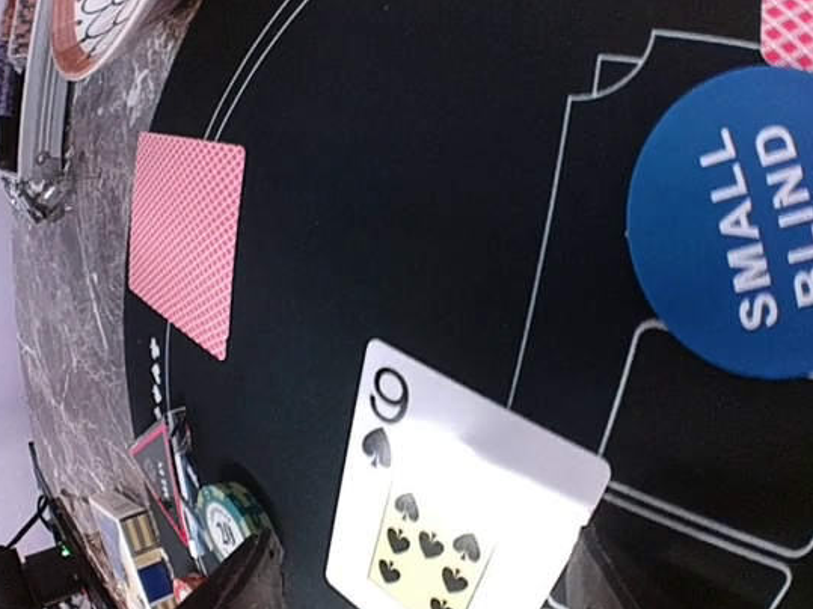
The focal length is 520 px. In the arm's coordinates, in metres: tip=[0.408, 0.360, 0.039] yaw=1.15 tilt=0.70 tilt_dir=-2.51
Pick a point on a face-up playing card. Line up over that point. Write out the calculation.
Face-up playing card: pixel (466, 502)
Where the gripper would land: (479, 520)
Error right in the image ≈ -0.004 m
Error up in the image ≈ 0.004 m
Image right, in the arm's axes = (cos(yaw), sin(yaw)) = (cos(1.15), sin(1.15)) = (0.408, 0.913)
Image up, in the arm's axes = (-sin(yaw), cos(yaw)) = (-0.913, 0.408)
Move = error right × image right + error up × image up = -0.004 × (0.408, 0.913) + 0.004 × (-0.913, 0.408) = (-0.005, -0.002) m
Target = tip + move = (0.408, 0.360) + (-0.005, -0.002) = (0.403, 0.358) m
Distance to move = √((-0.005)² + (-0.002)²) = 0.005 m
Lined up to begin with (within 0.02 m)? 0.005 < 0.02, so yes
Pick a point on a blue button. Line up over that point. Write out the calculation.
Blue button: pixel (773, 208)
Where the gripper would land: (479, 520)
Error right in the image ≈ 0.055 m
Error up in the image ≈ 0.068 m
Image right, in the arm's axes = (cos(yaw), sin(yaw)) = (cos(1.15), sin(1.15)) = (0.408, 0.913)
Image up, in the arm's axes = (-sin(yaw), cos(yaw)) = (-0.913, 0.408)
Move = error right × image right + error up × image up = 0.055 × (0.408, 0.913) + 0.068 × (-0.913, 0.408) = (-0.040, 0.078) m
Target = tip + move = (0.408, 0.360) + (-0.040, 0.078) = (0.368, 0.438) m
Distance to move = √((-0.040)² + 0.078²) = 0.088 m
Lined up to begin with (within 0.02 m)? 0.088 ≥ 0.02, so no
